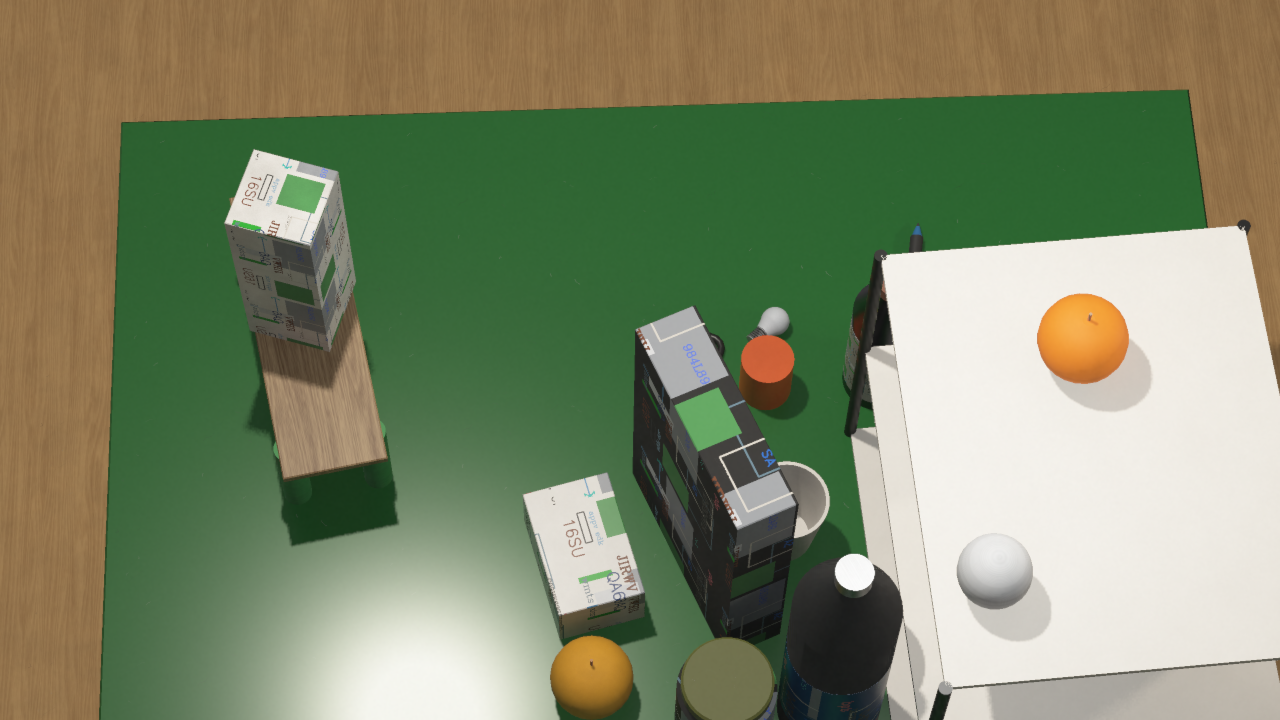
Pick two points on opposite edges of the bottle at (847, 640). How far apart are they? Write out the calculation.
Actual size ≈ 8.6 cm
Endpoints: (787, 632), (895, 648)
Apparent size = √((895 - 787)² + (648 - 632)²) = 109 px
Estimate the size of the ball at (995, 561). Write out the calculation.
Actual size ≈ 5.5 cm
Endpoints: (995, 533), (995, 608)
Apparent size = 608 - 533 = 75 px
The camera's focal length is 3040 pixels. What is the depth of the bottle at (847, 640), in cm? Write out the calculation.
Depth = focal length × actual size / apparent size = 3040 × 8.6 / 109 = 239.9 cm
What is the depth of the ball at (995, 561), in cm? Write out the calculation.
Depth = focal length × actual size / apparent size = 3040 × 5.5 / 75 = 222.9 cm
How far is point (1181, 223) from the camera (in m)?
2.807
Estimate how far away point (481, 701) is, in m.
2.598
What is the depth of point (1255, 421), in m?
2.347
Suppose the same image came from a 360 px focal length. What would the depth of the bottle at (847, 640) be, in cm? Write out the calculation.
Depth = focal length × actual size / apparent size = 360 × 8.6 / 109 = 28.4 cm
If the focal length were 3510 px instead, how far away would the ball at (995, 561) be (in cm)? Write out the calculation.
Depth = focal length × actual size / apparent size = 3510 × 5.5 / 75 = 257.4 cm
